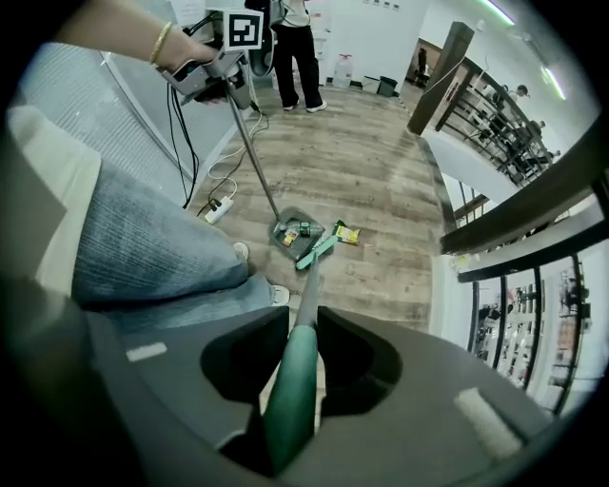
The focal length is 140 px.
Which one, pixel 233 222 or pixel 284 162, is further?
pixel 284 162

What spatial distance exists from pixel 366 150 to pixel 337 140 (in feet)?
0.887

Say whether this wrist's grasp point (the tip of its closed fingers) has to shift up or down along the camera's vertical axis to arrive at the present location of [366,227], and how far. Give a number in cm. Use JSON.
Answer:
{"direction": "up", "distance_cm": 11.8}

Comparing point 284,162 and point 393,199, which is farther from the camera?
point 284,162

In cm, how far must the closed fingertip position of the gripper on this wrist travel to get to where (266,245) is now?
73.0

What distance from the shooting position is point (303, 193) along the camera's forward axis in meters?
0.916

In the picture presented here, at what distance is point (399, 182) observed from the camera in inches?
37.34

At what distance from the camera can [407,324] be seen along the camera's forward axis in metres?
0.642

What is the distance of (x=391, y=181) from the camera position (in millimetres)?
950

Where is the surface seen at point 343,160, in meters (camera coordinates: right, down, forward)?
(0.295, -0.605, 1.014)

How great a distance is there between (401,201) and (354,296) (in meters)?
0.731

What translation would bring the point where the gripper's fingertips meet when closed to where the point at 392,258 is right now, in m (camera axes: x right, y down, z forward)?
(0.523, 0.064, 0.662)

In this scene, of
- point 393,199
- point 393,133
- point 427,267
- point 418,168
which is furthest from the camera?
point 393,133

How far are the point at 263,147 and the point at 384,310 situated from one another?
1465 mm

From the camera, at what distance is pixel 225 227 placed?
0.846 metres

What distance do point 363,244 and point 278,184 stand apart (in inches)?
26.74

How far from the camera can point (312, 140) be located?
1098mm

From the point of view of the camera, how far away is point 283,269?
2.501ft

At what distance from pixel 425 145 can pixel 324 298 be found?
1.869 meters

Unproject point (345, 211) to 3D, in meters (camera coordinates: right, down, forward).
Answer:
(0.255, -0.168, 0.869)

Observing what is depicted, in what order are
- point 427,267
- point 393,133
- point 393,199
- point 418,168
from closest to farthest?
point 427,267
point 393,199
point 418,168
point 393,133

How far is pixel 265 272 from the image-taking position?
0.757 meters

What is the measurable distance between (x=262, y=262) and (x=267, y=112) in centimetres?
167.1

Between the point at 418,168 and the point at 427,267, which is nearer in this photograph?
the point at 427,267

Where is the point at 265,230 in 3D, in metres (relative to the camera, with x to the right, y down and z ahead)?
(-0.231, -0.047, 0.836)

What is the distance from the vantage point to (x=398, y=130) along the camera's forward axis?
1193mm

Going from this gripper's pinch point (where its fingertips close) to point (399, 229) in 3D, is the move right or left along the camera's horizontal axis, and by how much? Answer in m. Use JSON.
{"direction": "right", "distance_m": 0.610}
